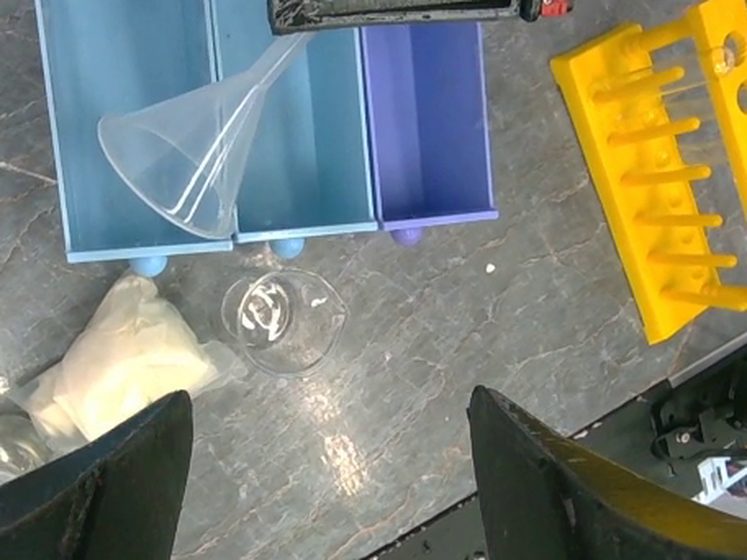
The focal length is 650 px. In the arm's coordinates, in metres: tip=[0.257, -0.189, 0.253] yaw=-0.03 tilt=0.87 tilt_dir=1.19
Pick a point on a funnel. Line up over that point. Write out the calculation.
Funnel: pixel (181, 149)
Spot straight below the gripper: (188, 325)
Offset right in the image ≈ -0.017 m
Offset up in the image ≈ 0.075 m
Image right, in the arm's axes = (cos(yaw), sin(yaw)) = (cos(-0.03), sin(-0.03)) = (1.000, -0.030)
Image up, in the arm's axes = (-sin(yaw), cos(yaw)) = (0.030, 1.000)
Move = offset right × image right + offset up × image up = -0.017 × (1.000, -0.030) + 0.075 × (0.030, 1.000) = (-0.015, 0.076) m
Target = tip + move = (0.257, -0.189) + (-0.015, 0.076) = (0.242, -0.113) m
Length of the move = √((-0.015)² + 0.076²) = 0.077 m
Lined up before moving (within 0.02 m)? 0.077 ≥ 0.02, so no
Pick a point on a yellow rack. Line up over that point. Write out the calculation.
Yellow rack: pixel (610, 81)
Spot straight below the gripper: (188, 325)
Offset right in the image ≈ 0.302 m
Offset up in the image ≈ 0.163 m
Image right, in the arm's axes = (cos(yaw), sin(yaw)) = (cos(-0.03), sin(-0.03)) = (1.000, -0.030)
Image up, in the arm's axes = (-sin(yaw), cos(yaw)) = (0.030, 1.000)
Move = offset right × image right + offset up × image up = 0.302 × (1.000, -0.030) + 0.163 × (0.030, 1.000) = (0.307, 0.154) m
Target = tip + move = (0.257, -0.189) + (0.307, 0.154) = (0.564, -0.035) m
Length of the move = √(0.307² + 0.154²) = 0.343 m
Lined up before moving (within 0.02 m)? 0.343 ≥ 0.02, so no
